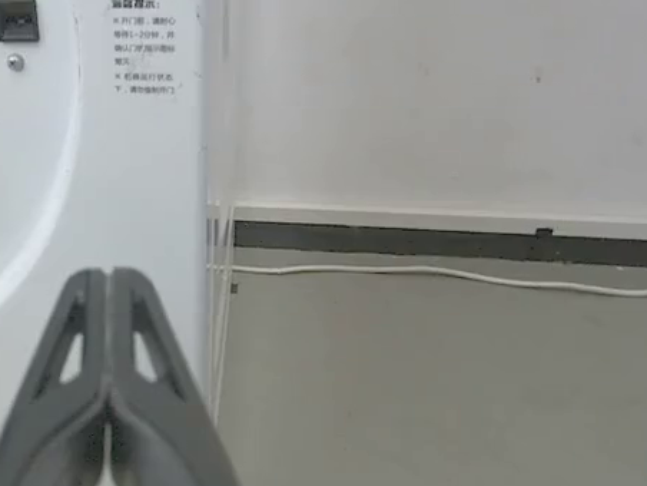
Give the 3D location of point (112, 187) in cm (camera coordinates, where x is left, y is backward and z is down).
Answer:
(10.8, -35.6, -3.0)

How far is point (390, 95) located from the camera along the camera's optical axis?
906mm

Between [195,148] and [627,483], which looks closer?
[195,148]

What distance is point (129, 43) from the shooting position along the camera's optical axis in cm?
31.7

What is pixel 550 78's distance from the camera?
35.78 inches

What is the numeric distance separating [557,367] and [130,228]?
0.640 metres

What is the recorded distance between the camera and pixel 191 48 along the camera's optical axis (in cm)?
32.1

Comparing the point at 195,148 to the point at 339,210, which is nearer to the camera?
the point at 195,148

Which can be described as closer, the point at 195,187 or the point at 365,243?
the point at 195,187

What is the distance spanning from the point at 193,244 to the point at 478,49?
598mm

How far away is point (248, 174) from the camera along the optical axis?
3.133ft

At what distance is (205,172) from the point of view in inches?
14.14

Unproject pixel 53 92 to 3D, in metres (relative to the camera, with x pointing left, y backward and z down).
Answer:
(0.137, -0.344, -0.080)

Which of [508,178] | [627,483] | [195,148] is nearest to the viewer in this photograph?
[195,148]

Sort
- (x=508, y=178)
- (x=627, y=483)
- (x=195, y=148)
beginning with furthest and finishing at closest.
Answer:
(x=508, y=178), (x=627, y=483), (x=195, y=148)

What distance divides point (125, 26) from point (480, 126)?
0.678 m

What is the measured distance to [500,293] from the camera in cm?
99.0

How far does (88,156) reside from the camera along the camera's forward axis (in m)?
0.346

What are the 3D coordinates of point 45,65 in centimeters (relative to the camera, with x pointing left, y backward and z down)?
(13.8, -33.6, -9.2)

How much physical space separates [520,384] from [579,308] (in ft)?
0.557

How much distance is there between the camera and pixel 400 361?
86.6 centimetres

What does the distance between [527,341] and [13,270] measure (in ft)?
2.190

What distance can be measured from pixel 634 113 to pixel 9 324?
30.61 inches
